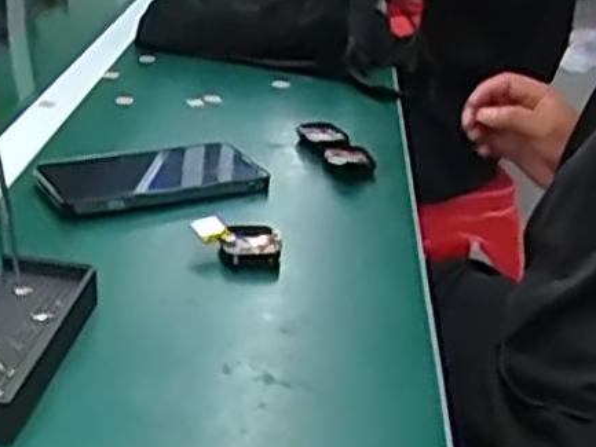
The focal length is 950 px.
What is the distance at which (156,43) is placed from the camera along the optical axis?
3.348 feet

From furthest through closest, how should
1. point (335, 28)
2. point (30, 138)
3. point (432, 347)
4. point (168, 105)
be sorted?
point (335, 28) > point (168, 105) > point (30, 138) > point (432, 347)

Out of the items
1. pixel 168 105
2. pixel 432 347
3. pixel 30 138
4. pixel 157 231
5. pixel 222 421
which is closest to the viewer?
pixel 222 421

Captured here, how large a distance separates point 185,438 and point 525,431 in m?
0.324

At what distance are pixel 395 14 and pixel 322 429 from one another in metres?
0.979

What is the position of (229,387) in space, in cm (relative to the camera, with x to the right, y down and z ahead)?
(-3.5, 8.2, 47.7)

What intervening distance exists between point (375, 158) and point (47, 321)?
1.133 feet

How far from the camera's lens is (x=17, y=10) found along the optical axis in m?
1.956

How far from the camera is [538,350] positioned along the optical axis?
0.724 metres

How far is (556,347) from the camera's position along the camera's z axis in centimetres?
70.2

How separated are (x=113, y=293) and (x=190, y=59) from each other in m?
0.494

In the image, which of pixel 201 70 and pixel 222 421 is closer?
pixel 222 421

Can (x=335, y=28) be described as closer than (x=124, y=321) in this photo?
No

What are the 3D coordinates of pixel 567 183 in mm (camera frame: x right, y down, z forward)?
(192, -29, 686)

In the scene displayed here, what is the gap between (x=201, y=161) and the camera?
733mm

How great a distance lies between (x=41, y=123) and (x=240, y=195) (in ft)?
0.727

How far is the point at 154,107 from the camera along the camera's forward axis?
853 mm

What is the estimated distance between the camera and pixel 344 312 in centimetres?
55.1

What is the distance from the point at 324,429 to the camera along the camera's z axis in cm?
45.4

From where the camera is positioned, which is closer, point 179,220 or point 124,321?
point 124,321

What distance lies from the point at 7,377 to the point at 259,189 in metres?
0.297

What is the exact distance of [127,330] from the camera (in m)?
0.521

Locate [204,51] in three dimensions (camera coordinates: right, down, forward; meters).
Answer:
(-0.101, -0.185, 1.016)
